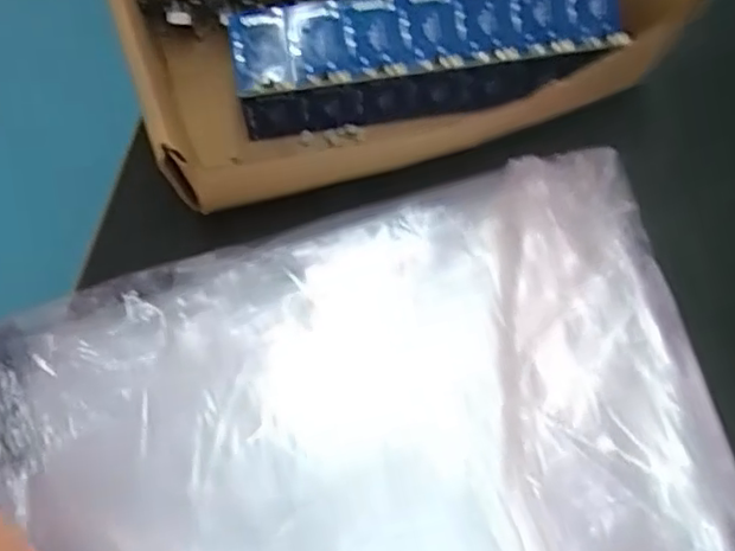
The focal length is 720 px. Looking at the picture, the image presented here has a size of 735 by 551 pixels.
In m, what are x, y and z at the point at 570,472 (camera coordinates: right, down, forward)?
(0.069, 0.067, 0.248)

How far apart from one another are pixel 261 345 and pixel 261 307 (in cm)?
1.4

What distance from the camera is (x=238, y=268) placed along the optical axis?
273 mm

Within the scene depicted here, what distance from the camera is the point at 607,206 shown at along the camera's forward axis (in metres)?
0.275

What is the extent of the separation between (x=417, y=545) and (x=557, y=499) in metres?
0.051

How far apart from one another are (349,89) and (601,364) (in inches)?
5.33

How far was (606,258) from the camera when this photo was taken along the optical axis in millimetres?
268

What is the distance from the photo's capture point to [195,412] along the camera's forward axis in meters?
0.259

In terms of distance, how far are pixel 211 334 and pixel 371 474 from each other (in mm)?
79

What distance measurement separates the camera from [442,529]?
254mm

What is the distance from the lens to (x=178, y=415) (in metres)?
0.259

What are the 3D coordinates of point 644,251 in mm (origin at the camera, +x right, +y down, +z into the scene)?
(104, -9, 276)

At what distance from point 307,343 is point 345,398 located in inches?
0.99

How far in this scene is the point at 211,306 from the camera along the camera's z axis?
0.270 metres

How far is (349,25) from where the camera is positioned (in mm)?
272

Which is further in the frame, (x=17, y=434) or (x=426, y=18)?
(x=426, y=18)

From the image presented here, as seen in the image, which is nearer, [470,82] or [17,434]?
[17,434]

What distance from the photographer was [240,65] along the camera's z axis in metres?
0.271

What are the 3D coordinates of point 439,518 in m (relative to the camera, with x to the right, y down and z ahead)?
(0.025, 0.086, 0.255)

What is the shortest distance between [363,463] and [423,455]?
2.2 cm
